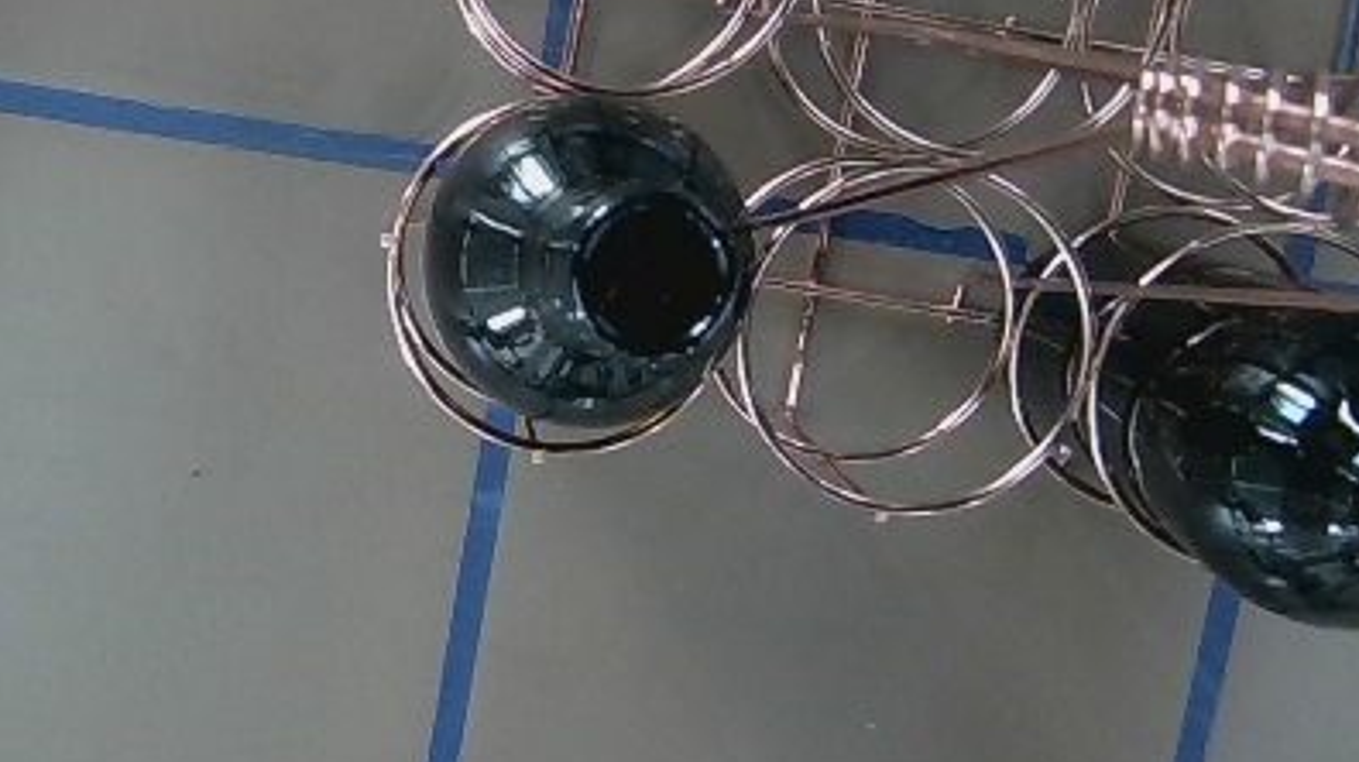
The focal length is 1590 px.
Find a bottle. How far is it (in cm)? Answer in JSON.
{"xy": [591, 255], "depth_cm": 24.2}
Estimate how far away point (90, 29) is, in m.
0.49
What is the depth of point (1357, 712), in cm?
51.2
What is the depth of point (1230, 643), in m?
0.51
